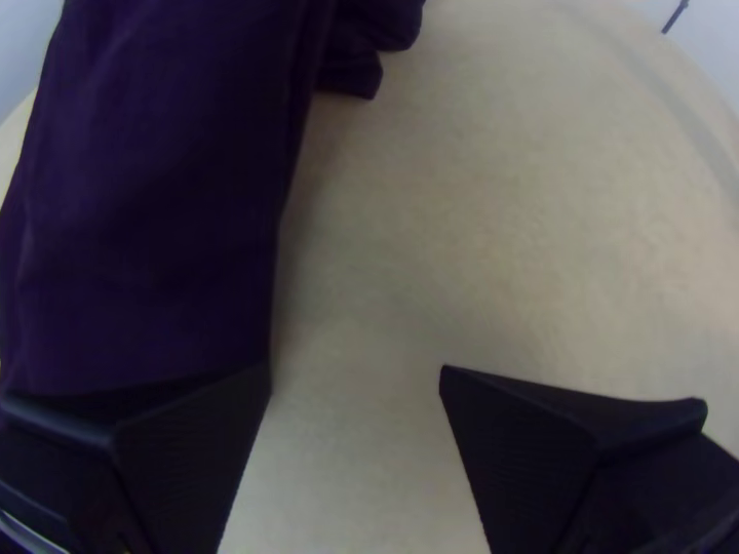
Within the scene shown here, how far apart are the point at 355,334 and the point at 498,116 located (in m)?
0.163

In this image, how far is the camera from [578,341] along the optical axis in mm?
164

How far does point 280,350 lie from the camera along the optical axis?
153mm

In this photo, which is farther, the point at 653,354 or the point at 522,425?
the point at 653,354

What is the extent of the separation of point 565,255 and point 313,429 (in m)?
0.159

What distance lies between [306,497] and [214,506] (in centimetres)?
7.9

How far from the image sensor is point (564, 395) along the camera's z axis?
67mm

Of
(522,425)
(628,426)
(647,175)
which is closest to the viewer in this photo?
(628,426)

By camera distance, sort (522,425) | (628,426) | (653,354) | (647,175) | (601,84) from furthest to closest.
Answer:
1. (601,84)
2. (647,175)
3. (653,354)
4. (522,425)
5. (628,426)

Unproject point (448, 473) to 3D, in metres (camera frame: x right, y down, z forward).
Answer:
(0.037, 0.090, 0.142)

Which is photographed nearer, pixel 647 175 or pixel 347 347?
pixel 347 347

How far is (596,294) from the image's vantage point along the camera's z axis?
17.2 cm

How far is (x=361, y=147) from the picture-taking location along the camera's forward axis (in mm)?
185

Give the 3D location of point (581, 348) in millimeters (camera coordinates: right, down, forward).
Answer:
(114, 37, 163)

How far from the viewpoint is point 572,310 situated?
168 mm

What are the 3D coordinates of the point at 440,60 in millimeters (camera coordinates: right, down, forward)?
(52, -153, 212)

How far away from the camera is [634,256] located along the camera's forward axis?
0.595 feet

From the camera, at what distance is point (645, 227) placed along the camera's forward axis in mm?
189

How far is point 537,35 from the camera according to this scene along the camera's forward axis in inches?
9.40

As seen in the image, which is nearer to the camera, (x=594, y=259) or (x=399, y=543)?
(x=399, y=543)

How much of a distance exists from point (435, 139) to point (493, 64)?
0.099 m

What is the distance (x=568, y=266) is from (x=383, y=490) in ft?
0.492

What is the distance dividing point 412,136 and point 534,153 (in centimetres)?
7.9
